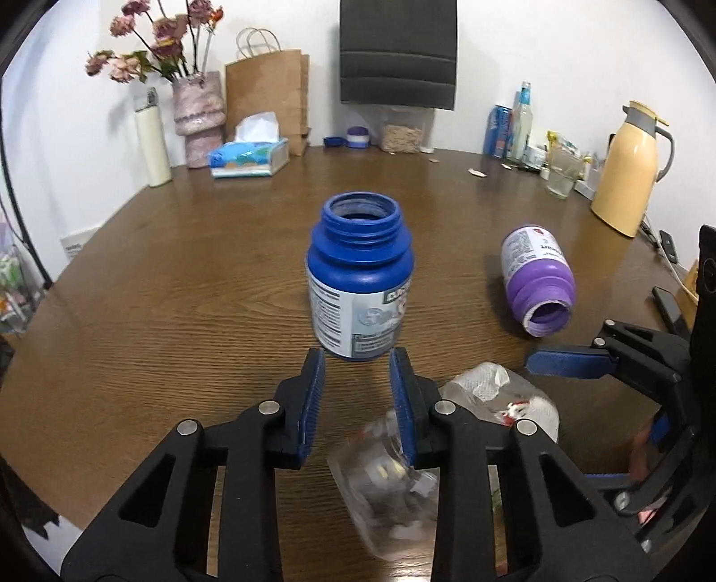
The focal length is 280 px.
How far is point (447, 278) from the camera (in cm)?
25.3
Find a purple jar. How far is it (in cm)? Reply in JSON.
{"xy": [537, 278], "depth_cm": 17.3}
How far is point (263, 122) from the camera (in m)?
0.45
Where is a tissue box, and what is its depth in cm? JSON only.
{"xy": [249, 157], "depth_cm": 43.5}
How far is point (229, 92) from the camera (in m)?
0.49
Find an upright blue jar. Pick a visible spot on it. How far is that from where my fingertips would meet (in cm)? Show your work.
Where the fingertips would meet: at (355, 357), depth ≈ 13.1 cm
Upright blue jar: at (360, 278), depth ≈ 13.8 cm
Forward = object depth − fingertip depth = 13.8 − 13.1 = 0.7 cm
Right of the fingertips ≈ 0.3 cm
Down from the fingertips ≈ -3.8 cm
Straight-line distance = √(forward² + right² + down²) = √(0.7² + 0.3² + (-3.8)²) = 3.9 cm
